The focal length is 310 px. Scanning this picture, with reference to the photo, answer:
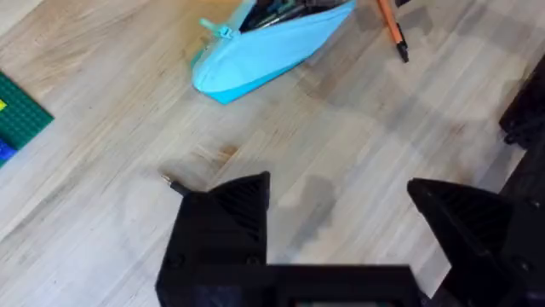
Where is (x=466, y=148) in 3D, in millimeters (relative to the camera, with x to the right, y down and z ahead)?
(314, -13, 497)

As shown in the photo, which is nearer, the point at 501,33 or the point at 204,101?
the point at 204,101

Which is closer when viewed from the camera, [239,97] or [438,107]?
[239,97]

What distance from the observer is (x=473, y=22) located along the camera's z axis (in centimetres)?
52.7

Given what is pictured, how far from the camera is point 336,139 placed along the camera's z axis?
45.7 cm

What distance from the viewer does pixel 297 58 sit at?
1.362ft

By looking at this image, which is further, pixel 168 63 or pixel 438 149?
pixel 438 149

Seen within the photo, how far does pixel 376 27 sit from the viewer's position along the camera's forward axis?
1.609ft

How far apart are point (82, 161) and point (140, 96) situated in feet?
0.361

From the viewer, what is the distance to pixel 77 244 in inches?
15.04

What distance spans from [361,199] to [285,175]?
119mm

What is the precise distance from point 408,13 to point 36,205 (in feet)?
1.974

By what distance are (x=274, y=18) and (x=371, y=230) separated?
32.8 centimetres

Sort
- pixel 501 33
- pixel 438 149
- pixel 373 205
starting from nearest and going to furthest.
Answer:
pixel 373 205, pixel 438 149, pixel 501 33

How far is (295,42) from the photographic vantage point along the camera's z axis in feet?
1.254

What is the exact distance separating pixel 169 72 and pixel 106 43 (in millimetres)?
89

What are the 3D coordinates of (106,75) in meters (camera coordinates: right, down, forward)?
(-0.216, -0.107, 0.409)

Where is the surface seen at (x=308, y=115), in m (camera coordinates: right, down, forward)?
(0.056, -0.060, 0.454)

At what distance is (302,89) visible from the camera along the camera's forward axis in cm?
45.6

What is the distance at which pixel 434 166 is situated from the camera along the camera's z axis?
0.482m

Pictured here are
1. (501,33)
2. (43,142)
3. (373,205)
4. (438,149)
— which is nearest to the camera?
(43,142)

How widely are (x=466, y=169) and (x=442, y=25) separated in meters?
0.240

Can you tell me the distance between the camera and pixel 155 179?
15.98 inches
